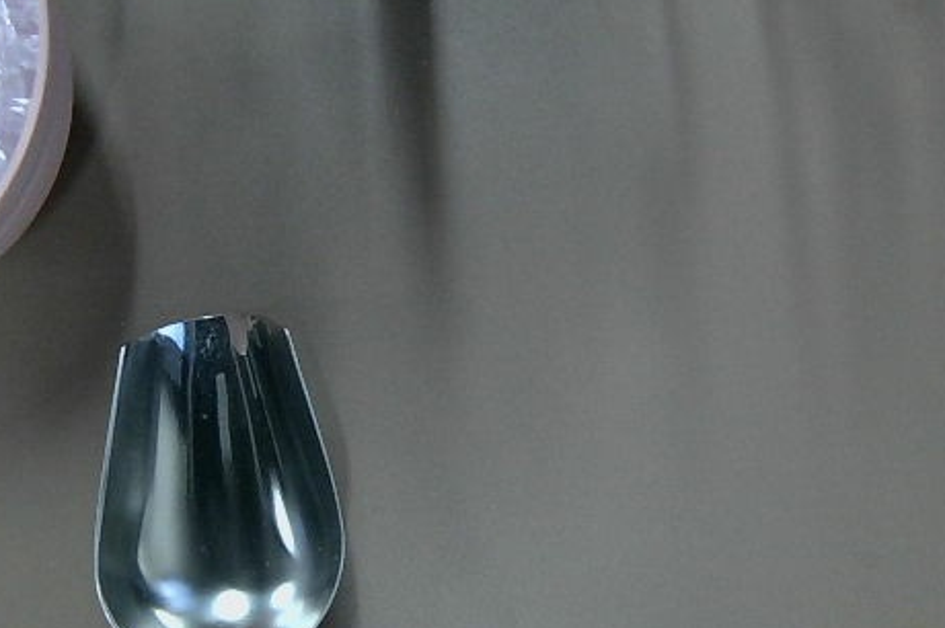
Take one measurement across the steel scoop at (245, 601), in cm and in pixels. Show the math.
Real size ≈ 9.0 cm
Edges: (99, 601), (333, 601)
Size in the image = 333 - 99 = 234 px
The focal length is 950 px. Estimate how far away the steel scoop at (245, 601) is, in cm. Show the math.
Depth = focal length * real size / size in the image = 950 * 9.0 / 234 = 36.5 cm
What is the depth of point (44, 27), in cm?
32.0
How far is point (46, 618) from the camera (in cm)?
40.7
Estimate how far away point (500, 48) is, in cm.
41.4
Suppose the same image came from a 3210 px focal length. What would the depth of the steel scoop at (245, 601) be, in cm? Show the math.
Depth = focal length * real size / size in the image = 3210 * 9.0 / 234 = 123.5 cm
